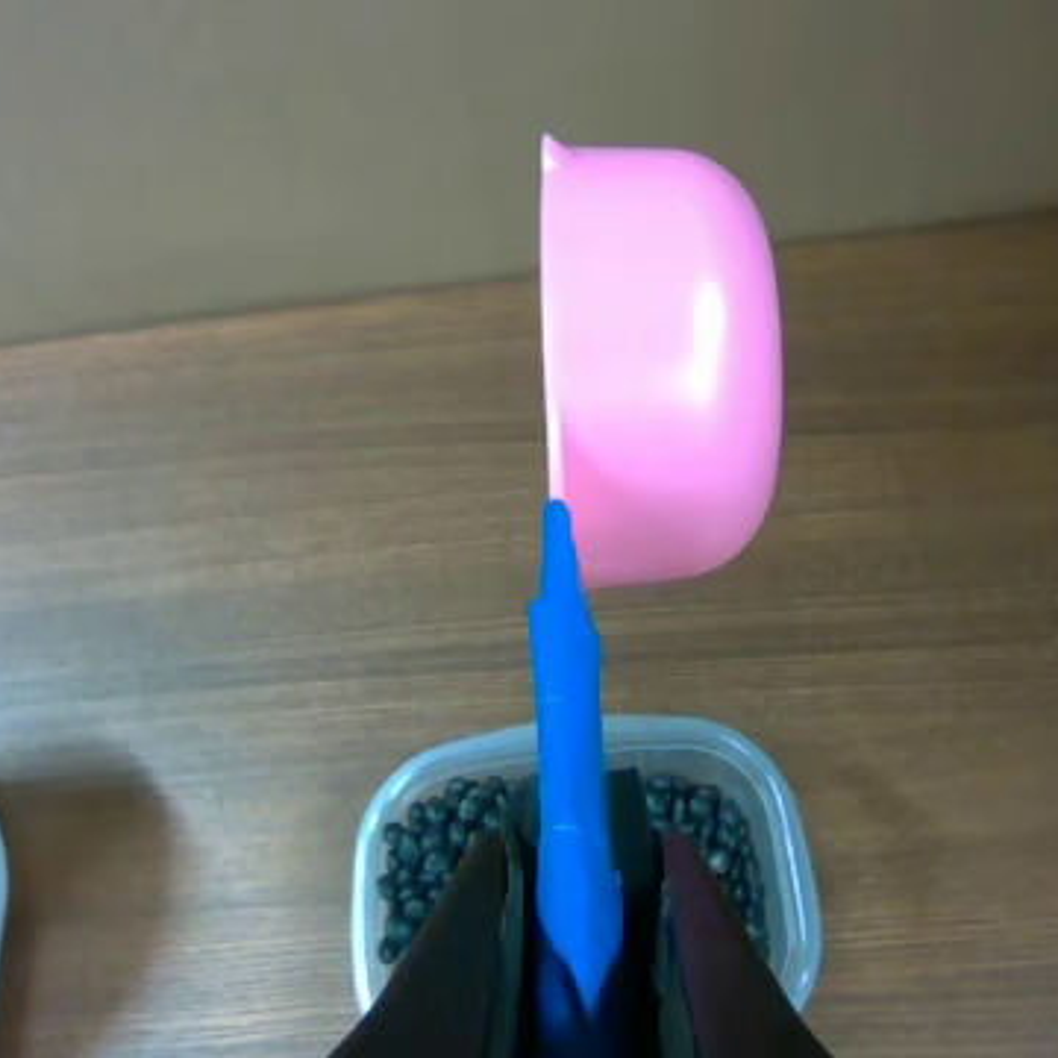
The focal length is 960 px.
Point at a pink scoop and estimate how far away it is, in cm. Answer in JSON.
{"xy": [662, 333], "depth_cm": 12.9}
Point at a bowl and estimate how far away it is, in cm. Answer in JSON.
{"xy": [680, 747], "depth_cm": 35.1}
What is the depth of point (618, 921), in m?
0.076
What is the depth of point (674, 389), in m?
0.130
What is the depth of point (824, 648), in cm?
43.9
